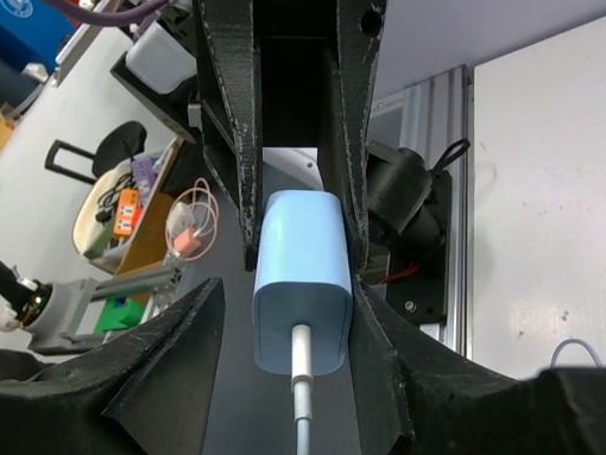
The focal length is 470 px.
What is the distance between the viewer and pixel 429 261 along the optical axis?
526 mm

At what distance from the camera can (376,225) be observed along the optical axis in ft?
1.489

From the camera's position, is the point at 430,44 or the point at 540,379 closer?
the point at 540,379

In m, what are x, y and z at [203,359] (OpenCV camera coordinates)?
(-0.025, 0.034, 0.118)

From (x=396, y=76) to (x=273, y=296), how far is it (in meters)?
0.671

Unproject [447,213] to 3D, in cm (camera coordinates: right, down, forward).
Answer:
(16.9, -1.7, 54.9)

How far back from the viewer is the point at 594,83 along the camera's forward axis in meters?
0.533

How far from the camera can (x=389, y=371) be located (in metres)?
0.076

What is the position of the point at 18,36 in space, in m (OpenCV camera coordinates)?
(-1.331, -0.895, 2.153)

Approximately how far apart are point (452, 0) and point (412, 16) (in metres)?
0.054

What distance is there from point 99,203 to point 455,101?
108.2 cm

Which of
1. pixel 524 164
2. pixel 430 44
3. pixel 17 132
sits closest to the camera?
pixel 524 164

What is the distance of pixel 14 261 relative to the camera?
5.223 feet

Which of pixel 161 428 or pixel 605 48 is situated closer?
pixel 161 428

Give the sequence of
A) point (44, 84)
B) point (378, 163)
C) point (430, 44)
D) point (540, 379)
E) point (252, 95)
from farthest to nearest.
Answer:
point (44, 84), point (430, 44), point (378, 163), point (252, 95), point (540, 379)

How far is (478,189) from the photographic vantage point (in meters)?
0.553

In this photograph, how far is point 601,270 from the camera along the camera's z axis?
1.378 feet

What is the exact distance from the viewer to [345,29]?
0.154 metres

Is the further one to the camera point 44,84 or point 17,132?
point 44,84

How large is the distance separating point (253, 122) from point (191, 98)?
398mm

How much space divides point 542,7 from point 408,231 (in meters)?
0.360

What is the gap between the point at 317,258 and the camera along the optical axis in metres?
0.128
